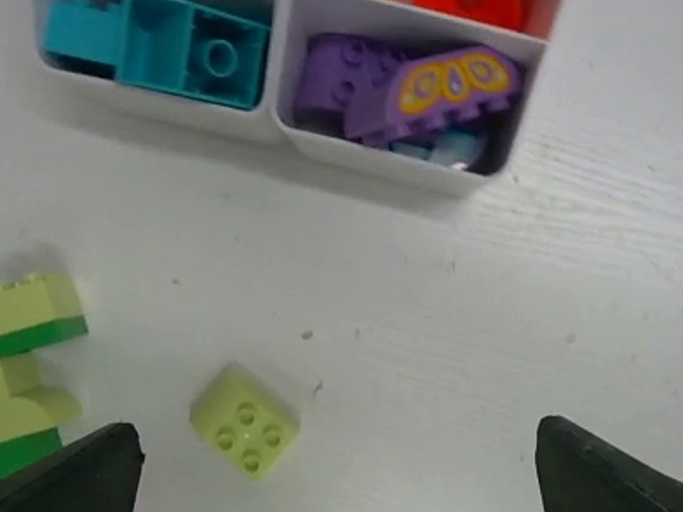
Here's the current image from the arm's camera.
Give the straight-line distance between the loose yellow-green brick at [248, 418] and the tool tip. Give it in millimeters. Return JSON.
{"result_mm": 186}
